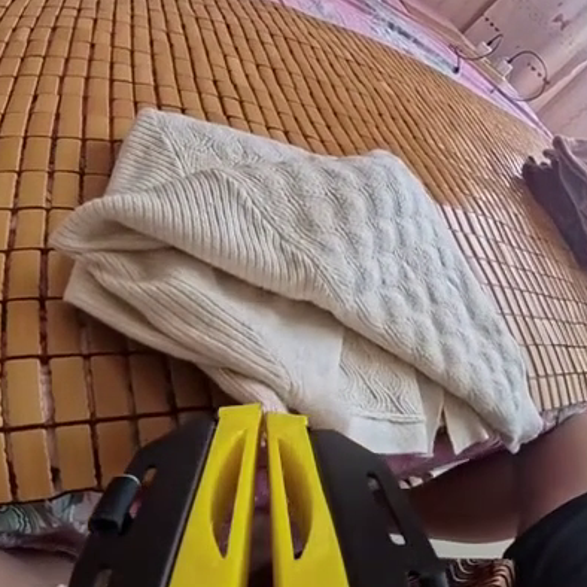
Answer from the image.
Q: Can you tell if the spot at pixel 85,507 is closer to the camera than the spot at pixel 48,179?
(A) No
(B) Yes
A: (B) Yes
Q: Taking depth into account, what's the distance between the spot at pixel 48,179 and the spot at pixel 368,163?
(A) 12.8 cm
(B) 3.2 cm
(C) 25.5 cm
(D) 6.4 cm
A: (C) 25.5 cm
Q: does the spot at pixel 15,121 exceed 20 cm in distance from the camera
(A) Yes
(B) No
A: (A) Yes
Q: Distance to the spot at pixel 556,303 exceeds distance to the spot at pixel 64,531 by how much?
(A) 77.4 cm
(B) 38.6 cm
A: (B) 38.6 cm
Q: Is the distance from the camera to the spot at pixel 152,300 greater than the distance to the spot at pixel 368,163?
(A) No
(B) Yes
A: (A) No
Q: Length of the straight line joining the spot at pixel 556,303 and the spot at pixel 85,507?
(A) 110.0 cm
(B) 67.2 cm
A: (B) 67.2 cm
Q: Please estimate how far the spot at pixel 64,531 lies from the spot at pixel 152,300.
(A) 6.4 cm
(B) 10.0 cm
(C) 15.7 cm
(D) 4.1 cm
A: (C) 15.7 cm
